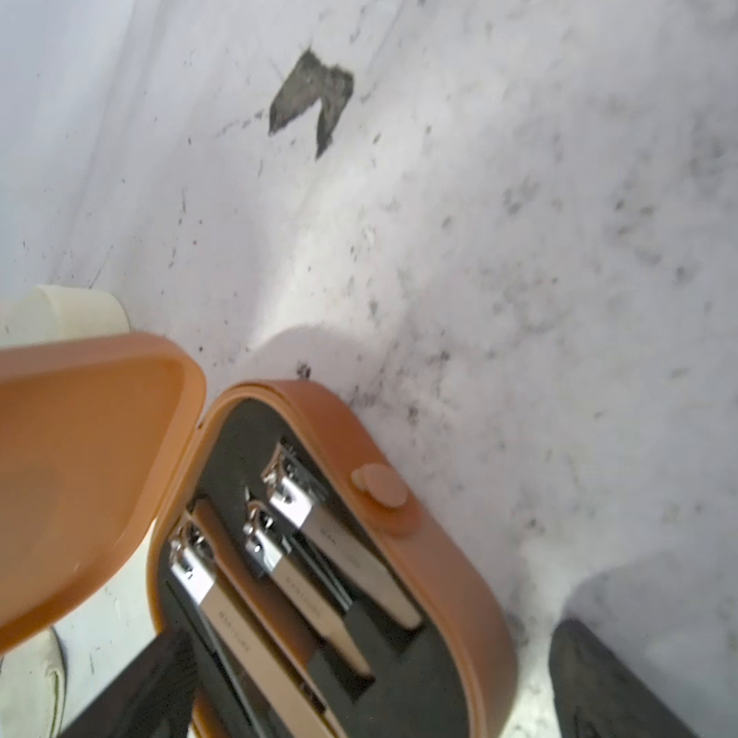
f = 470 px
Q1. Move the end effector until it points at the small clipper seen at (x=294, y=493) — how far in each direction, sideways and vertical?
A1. left 1.8 centimeters and up 1.7 centimeters

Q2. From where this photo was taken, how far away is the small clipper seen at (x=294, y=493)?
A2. 11.1 centimeters

